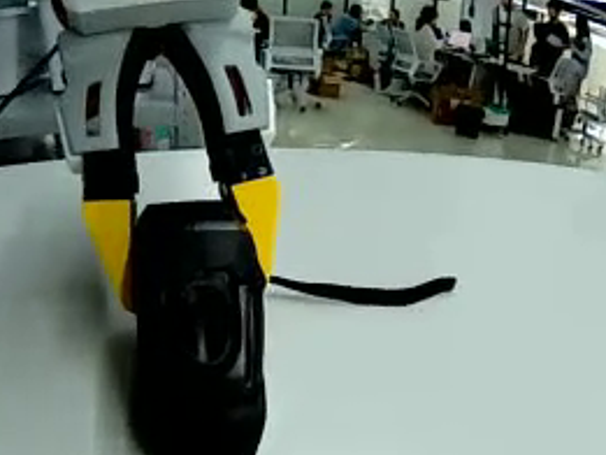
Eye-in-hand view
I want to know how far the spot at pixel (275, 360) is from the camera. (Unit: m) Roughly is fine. 0.23 m
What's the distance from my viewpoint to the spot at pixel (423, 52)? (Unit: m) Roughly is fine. 4.88 m
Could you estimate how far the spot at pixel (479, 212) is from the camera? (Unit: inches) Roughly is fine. 18 in
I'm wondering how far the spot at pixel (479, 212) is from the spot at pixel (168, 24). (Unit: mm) 343 mm
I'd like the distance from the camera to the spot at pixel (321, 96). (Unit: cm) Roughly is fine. 480 cm
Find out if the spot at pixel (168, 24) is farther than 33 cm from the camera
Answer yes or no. no
